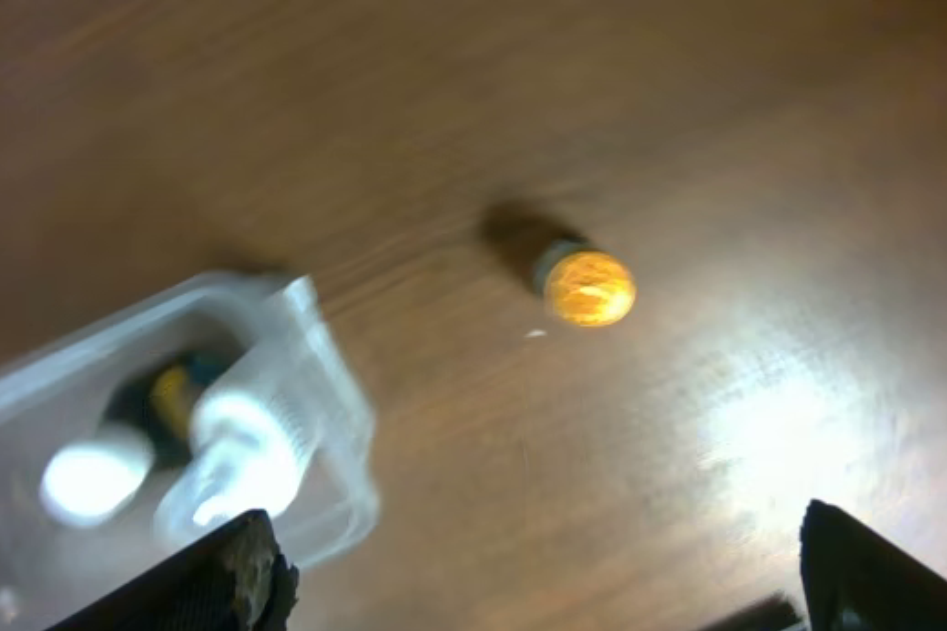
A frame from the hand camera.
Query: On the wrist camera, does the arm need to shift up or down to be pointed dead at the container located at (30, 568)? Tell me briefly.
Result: Down from the camera's view.
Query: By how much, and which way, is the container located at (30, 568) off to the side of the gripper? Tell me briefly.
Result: Should be 29.9cm to the left.
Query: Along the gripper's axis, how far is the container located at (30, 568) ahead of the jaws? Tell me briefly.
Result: Roughly 19.1cm ahead of the tips.
